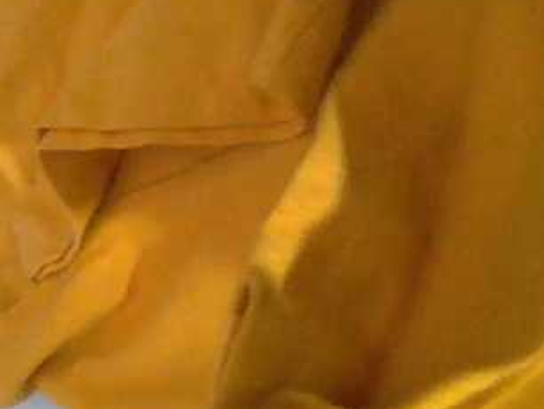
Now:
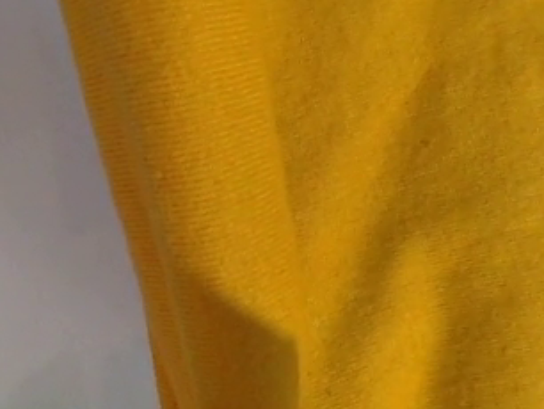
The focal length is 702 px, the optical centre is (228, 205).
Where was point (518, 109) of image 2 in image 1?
out of view
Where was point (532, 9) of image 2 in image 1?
out of view
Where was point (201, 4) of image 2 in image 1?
moved
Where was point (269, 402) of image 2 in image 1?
moved
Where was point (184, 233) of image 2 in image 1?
moved
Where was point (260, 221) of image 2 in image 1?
moved
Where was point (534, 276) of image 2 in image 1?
out of view
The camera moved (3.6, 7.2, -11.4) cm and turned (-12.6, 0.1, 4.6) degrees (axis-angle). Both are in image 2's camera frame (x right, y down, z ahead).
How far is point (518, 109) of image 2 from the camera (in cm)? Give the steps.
In image 1: out of view, so can't triangulate
Estimated depth ≈ 17.2 cm
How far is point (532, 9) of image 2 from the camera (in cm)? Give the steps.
In image 1: out of view, so can't triangulate
Estimated depth ≈ 17.1 cm
